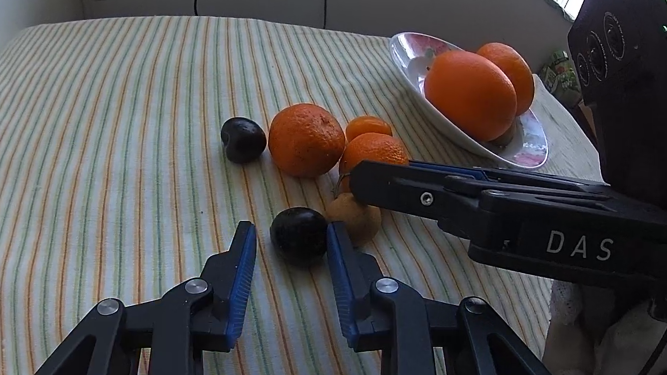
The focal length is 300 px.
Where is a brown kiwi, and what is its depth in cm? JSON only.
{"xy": [358, 219], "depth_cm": 12.6}
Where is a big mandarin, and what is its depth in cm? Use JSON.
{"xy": [306, 139], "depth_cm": 14.0}
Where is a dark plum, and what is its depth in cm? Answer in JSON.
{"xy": [299, 236], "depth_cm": 11.5}
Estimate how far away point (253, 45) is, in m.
0.237
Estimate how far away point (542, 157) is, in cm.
18.2
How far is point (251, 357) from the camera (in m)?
0.094
